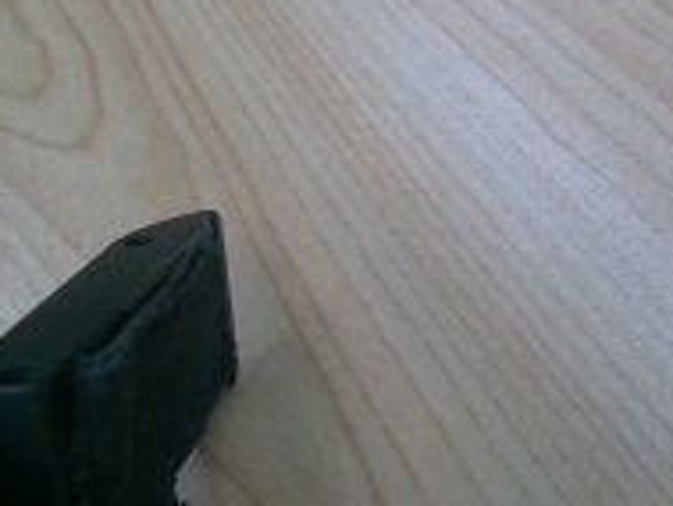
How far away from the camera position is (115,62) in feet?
0.428

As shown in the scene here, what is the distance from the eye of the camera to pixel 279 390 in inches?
4.12

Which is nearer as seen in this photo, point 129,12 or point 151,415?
point 151,415

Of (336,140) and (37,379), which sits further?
(336,140)

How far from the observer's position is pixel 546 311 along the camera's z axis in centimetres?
10.3

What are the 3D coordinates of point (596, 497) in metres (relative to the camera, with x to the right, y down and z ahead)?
(0.032, 0.030, 0.093)

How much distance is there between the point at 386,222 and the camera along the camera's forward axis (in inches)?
4.40

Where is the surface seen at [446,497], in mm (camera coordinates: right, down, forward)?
(14, 30, 96)

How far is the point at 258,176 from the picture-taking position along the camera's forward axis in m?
0.118

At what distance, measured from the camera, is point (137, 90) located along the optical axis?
0.419 feet

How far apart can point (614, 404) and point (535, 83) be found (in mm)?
51

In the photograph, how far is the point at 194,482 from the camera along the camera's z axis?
0.102m

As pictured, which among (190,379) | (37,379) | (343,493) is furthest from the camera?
(343,493)

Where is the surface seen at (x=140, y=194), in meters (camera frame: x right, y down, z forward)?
(-0.028, -0.009, 0.120)

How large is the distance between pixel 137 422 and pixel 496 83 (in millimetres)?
77

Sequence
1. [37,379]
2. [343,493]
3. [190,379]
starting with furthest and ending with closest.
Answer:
1. [343,493]
2. [190,379]
3. [37,379]

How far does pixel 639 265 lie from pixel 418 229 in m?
0.032

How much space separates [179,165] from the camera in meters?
0.121

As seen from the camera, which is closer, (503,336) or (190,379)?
(190,379)

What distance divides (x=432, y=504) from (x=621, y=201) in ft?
0.161

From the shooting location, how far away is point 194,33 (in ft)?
0.430

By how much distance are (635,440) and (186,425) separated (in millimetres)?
54

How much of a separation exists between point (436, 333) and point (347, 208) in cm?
2.3
